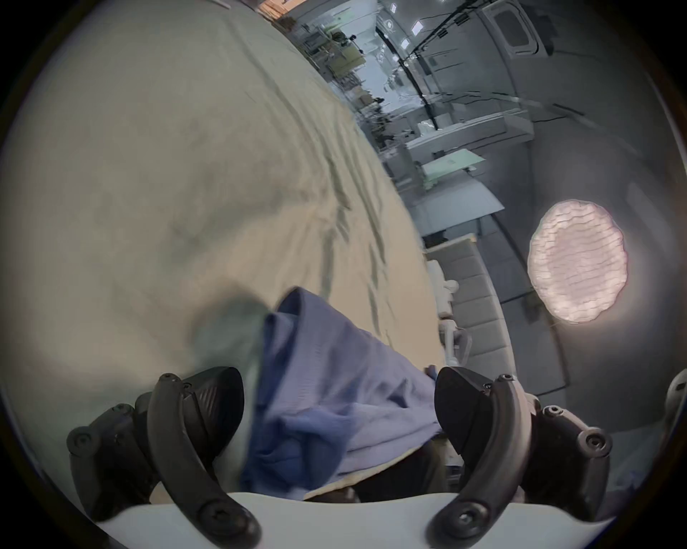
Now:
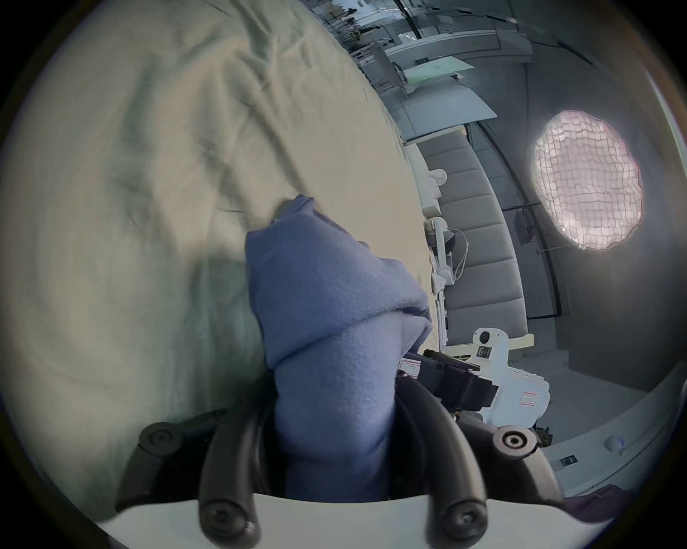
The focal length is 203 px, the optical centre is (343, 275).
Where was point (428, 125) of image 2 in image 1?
[443, 222]
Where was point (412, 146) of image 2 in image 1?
[433, 261]
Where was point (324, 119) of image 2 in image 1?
[400, 287]
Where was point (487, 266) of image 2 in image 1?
[486, 355]
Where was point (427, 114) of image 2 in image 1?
[442, 211]
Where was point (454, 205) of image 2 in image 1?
[463, 306]
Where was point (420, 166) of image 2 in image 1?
[439, 277]
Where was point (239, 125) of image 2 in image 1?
[390, 315]
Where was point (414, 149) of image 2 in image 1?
[434, 264]
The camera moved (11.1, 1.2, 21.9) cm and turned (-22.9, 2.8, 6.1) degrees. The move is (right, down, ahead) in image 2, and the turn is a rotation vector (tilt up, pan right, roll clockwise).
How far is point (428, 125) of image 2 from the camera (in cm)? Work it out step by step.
Same point in image 1: (443, 222)
Lens distortion: too large to triangulate
Depth by eye: about 214.1 cm
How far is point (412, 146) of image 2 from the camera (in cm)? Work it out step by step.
Same point in image 1: (433, 261)
Lens distortion: too large to triangulate
Depth by eye: about 67.9 cm
